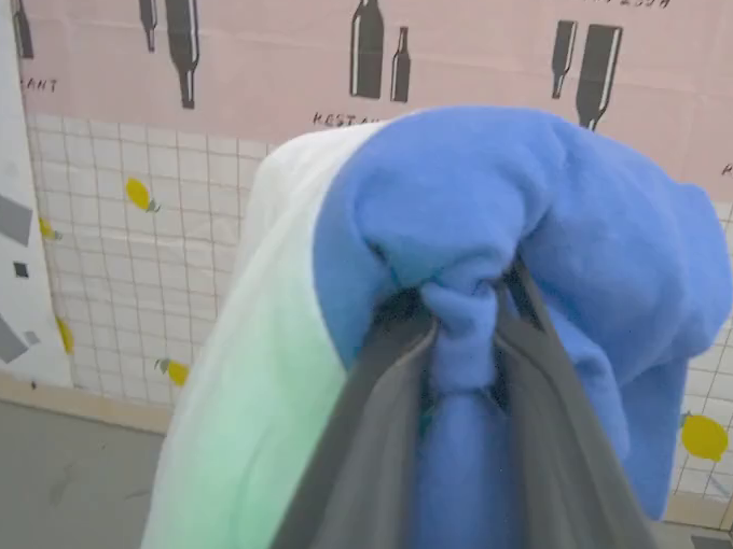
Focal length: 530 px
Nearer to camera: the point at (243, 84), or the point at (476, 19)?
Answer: The point at (476, 19).
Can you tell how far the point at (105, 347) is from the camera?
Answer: Roughly 1.078 metres.
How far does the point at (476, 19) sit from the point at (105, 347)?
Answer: Roughly 0.890 metres.
